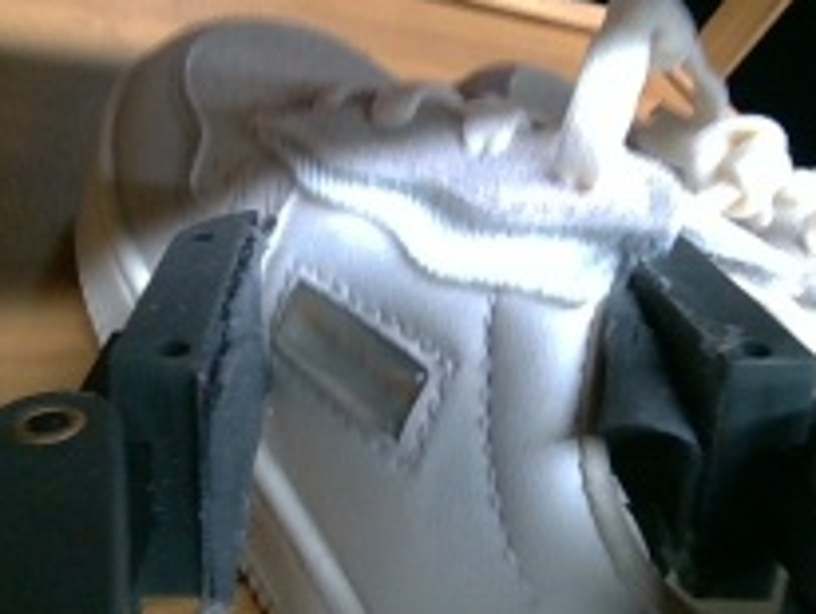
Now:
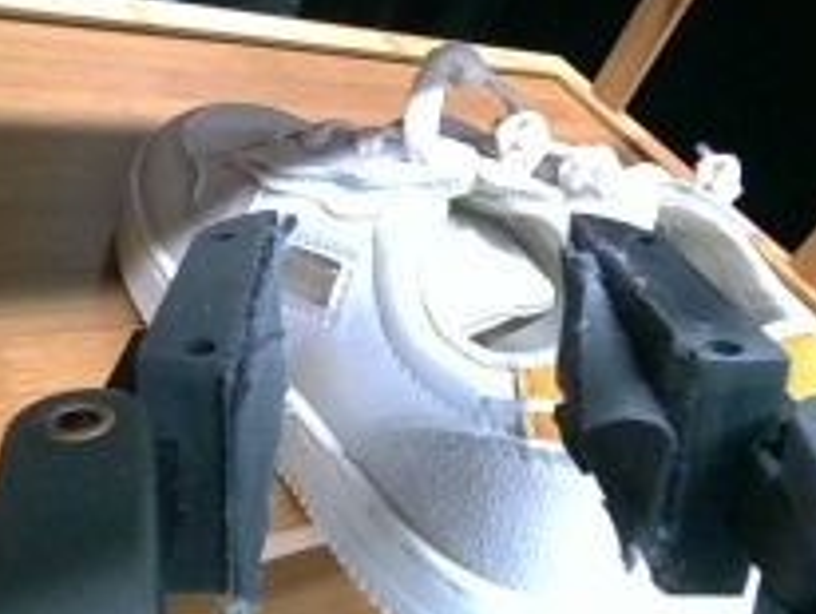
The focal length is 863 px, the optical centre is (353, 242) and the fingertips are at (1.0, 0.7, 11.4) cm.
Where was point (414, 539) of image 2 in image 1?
out of view
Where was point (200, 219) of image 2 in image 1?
[192, 213]
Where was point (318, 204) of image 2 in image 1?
[390, 238]
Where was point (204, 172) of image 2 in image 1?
[209, 138]
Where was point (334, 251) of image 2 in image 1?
[415, 339]
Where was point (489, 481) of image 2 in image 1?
out of view
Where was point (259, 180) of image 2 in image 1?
[295, 171]
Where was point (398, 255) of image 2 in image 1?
[531, 373]
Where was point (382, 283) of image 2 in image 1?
[501, 418]
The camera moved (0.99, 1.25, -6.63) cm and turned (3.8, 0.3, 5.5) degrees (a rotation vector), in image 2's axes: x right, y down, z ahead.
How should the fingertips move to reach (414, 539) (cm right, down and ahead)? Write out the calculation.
Match in image 1: out of view, so can't triangulate
Depth by eye: about 13.8 cm
Right of the camera = (x - centre x) * depth / focal length = (414 - 353) * 13.8 / 863 = 1.0 cm
Down from the camera = (y - centre y) * depth / focal length = (539 - 242) * 13.8 / 863 = 4.7 cm
From the fingertips = (right, down, depth) - fingertips = (1.0, 4.7, 13.8) - (1.0, 0.7, 11.4) = (0.0, 4.0, 2.4) cm
Between the fingers? no
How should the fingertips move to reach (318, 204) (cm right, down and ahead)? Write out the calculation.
Match in image 1: (390, 238)
Lens distortion: small
With the camera's turn undone = (390, 238) rotated by (-3.8, -0.3, -5.5) degrees = (388, 292)
Shift in y = 292 - 204 = 88 px
Pixels from centre = 292 - 242 = 50 px
Depth = (focal length * move down - pixels from centre * move ahead) / shift = (863 * 1.25 - 50 * (-6.63)) / 88 = (1078.75 - (-331.5)) / 88 = 1410.25 / 88 = 16.0 cm
Right of the camera = (x - centre x) * depth / focal length = (318 - 353) * 16.0 / 863 = -0.6 cm
Down from the camera = (y - centre y) * depth / focal length = (204 - 242) * 16.0 / 863 = -0.7 cm
From the fingertips = (right, down, depth) - fingertips = (-0.6, -0.7, 16.0) - (1.0, 0.7, 11.4) = (-1.6, -1.4, 4.6) cm
Between the fingers? no
